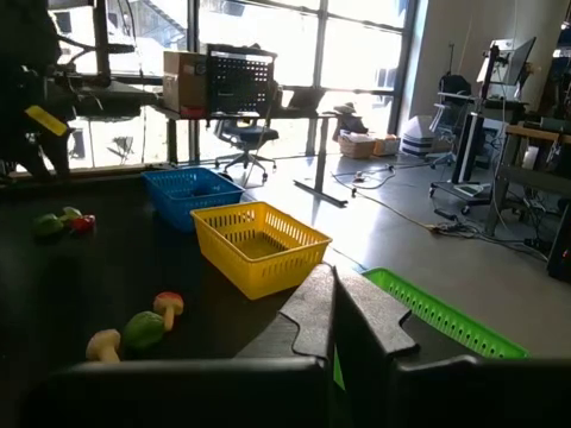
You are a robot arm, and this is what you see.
How far away from the viewer does point (250, 115) sit (meters)? Roughly is fine. Return JSON.
Answer: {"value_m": 2.8}
Give me the range from the camera to point (180, 256). (in meters) Roughly is fine. Return JSON.
Answer: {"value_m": 0.5}
Of point (194, 29) and point (7, 283), which has the smaller depth? Return JSON.
Answer: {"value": "point (7, 283)"}
